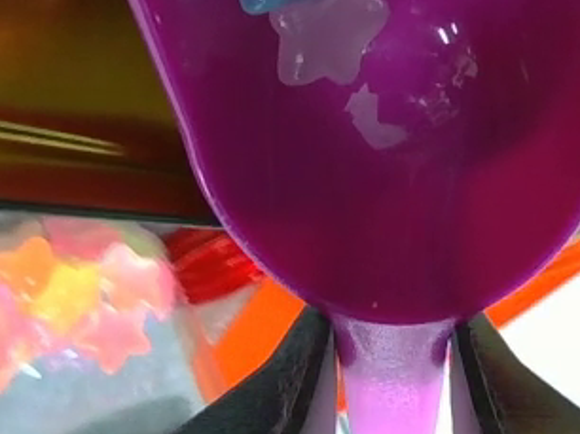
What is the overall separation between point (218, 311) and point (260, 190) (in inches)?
10.80

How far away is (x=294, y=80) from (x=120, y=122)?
6.7 centimetres

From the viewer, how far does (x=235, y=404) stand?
9.4cm

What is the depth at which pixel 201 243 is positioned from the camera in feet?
0.909

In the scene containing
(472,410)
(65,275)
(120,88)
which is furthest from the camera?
(65,275)

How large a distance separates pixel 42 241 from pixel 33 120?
0.066m

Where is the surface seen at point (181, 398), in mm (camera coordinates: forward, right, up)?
(250, -35, -59)

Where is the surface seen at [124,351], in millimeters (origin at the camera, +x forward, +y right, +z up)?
(236, -49, -41)

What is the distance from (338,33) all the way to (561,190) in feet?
0.133

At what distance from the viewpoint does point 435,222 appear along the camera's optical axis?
117 millimetres

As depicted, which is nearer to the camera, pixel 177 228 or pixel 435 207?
pixel 435 207

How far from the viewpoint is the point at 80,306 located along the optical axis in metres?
0.219

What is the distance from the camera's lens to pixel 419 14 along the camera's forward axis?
10.5 centimetres

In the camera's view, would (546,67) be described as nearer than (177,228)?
Yes

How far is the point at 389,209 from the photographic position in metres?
0.118

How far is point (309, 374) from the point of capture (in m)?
0.103

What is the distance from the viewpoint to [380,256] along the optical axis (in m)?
0.118

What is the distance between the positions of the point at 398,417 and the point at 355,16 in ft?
0.239

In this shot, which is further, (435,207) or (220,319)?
(220,319)

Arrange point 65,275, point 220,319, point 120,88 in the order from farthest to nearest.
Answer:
1. point 220,319
2. point 65,275
3. point 120,88

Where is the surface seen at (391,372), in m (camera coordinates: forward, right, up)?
(0.126, 0.017, -0.027)

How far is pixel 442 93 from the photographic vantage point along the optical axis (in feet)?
0.364

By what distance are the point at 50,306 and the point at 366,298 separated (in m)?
0.124
